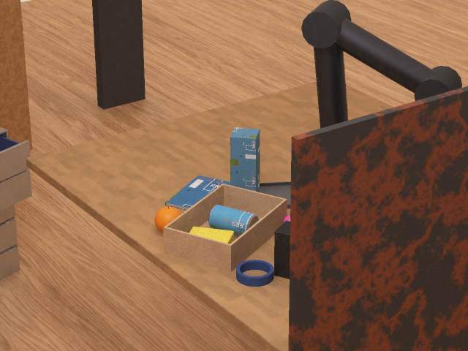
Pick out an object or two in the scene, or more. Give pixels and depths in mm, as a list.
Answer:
- can (231, 219): 3358 mm

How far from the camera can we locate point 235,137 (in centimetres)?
346.2

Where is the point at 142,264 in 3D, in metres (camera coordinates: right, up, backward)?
(-0.345, -0.337, -4.856)

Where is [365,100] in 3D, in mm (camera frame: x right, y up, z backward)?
(439, 249, -4257)

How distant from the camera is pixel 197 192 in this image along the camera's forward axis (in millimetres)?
3608

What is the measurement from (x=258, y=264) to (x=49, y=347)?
1.36 meters

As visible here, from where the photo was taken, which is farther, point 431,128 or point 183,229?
point 183,229

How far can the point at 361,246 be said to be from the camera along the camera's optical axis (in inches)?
111.38

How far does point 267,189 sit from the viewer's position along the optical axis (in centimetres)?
363.9

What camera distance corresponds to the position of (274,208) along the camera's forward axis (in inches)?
132.69

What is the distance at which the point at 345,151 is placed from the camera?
2696 millimetres

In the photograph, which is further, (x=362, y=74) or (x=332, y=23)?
(x=362, y=74)

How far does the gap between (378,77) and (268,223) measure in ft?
11.21

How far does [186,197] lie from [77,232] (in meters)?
1.60

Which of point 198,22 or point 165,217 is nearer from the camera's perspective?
point 165,217

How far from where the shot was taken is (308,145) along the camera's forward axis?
8.631 feet

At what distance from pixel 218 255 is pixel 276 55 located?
3826 millimetres

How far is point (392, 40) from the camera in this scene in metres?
7.16
